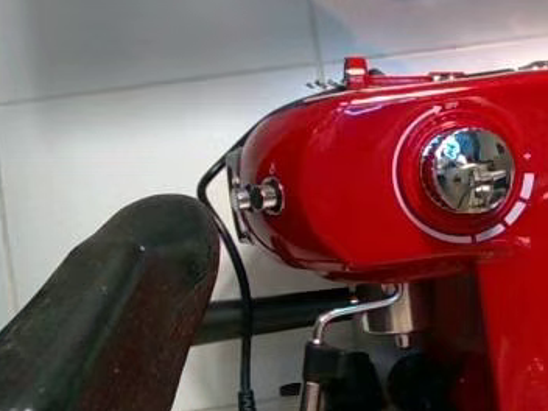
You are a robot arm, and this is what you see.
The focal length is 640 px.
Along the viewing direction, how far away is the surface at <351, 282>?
Approx. 369mm
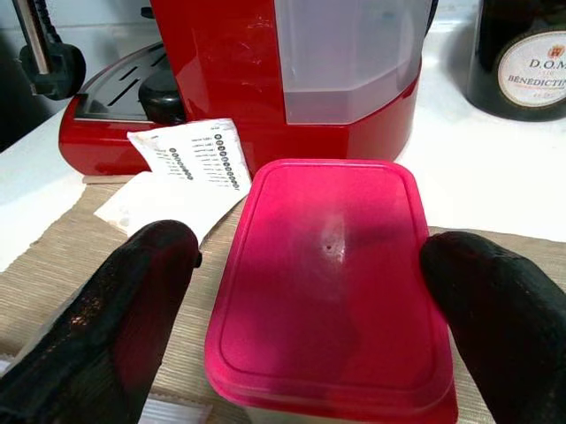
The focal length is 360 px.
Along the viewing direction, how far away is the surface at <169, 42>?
Approx. 180mm
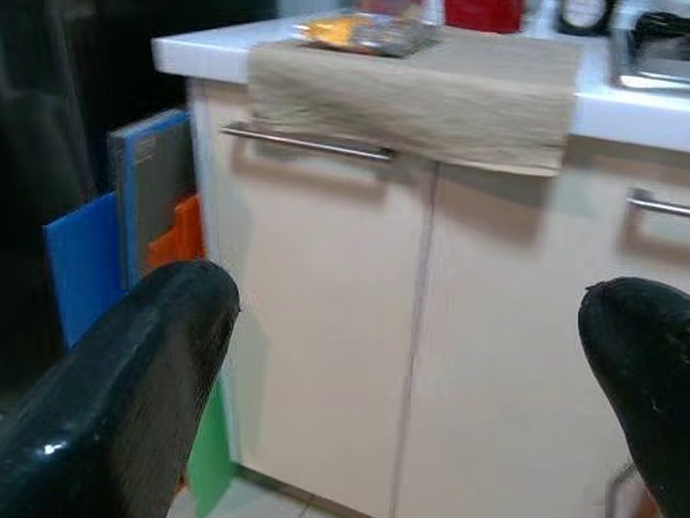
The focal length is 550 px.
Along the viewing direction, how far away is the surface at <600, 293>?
Approx. 95mm
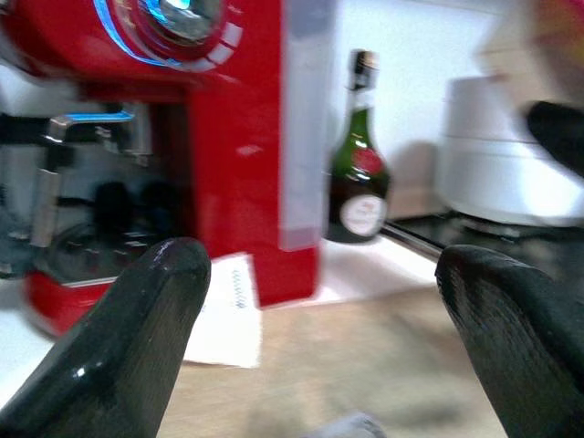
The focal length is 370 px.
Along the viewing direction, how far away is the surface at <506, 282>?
Approx. 73mm
